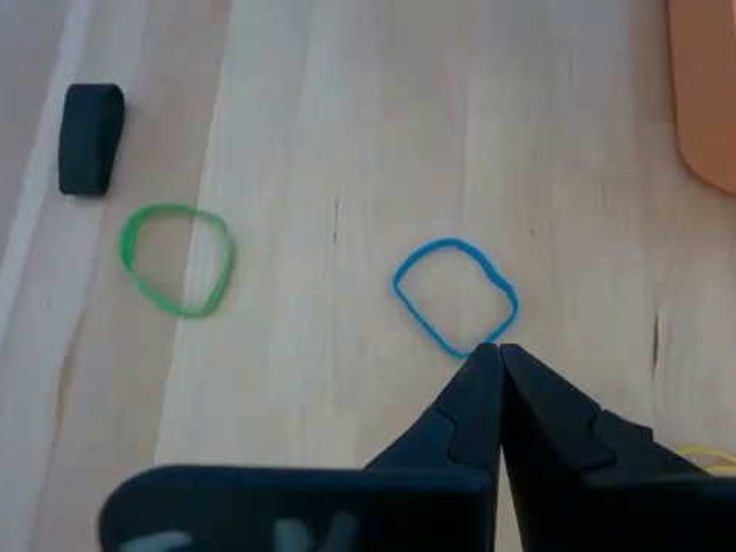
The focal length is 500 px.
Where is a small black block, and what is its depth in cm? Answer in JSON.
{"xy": [92, 117], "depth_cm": 24.8}
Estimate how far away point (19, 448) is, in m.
0.226
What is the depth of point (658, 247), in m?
0.255
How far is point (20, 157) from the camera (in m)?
0.260
